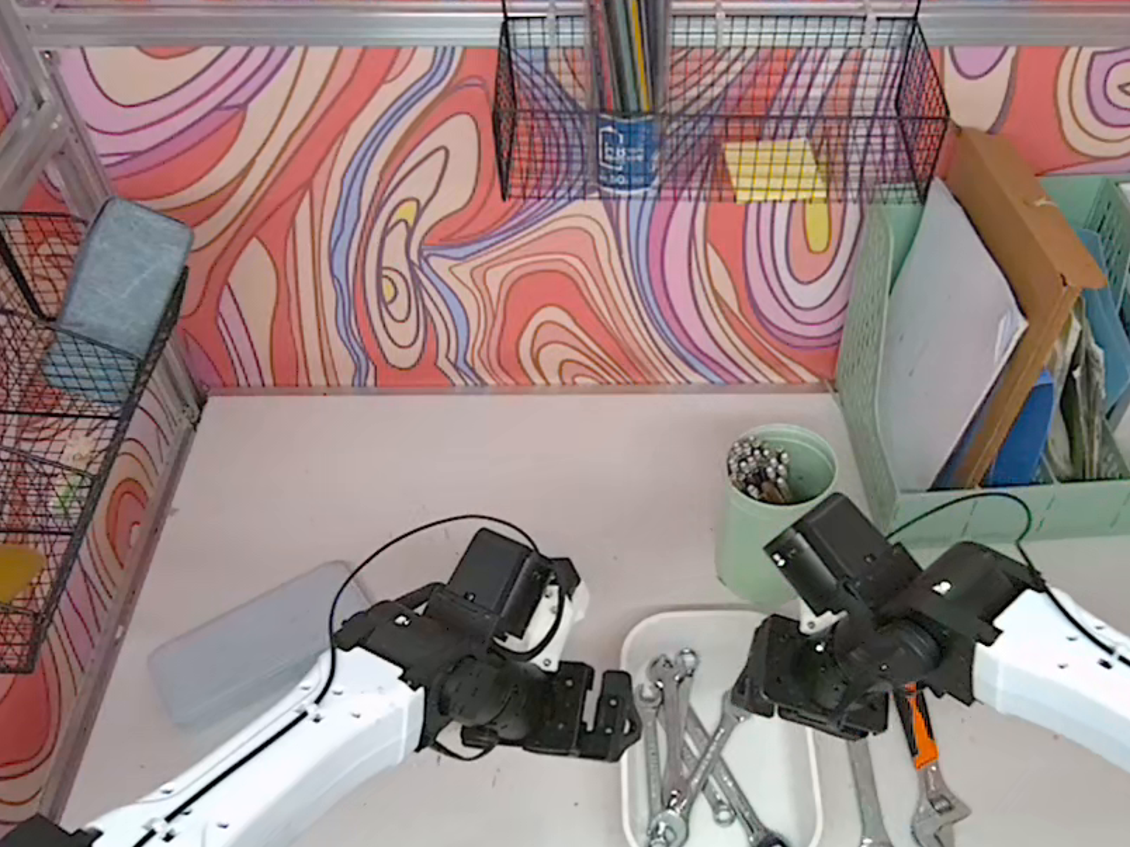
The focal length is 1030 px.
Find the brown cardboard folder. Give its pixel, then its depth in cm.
(1040, 254), 86.5 cm
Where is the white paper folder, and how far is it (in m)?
(959, 305), 0.939 m
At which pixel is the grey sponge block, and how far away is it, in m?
(127, 292), 0.826 m
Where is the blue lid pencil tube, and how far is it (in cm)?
(628, 82), 79.3 cm
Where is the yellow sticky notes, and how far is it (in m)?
(793, 166), 0.929 m
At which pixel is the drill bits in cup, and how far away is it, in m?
(761, 471), 0.930 m
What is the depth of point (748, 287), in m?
1.164
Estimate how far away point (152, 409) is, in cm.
119.3
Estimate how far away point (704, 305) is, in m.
1.183
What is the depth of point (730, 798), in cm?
90.9
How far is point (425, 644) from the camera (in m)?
0.606
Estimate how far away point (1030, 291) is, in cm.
89.3
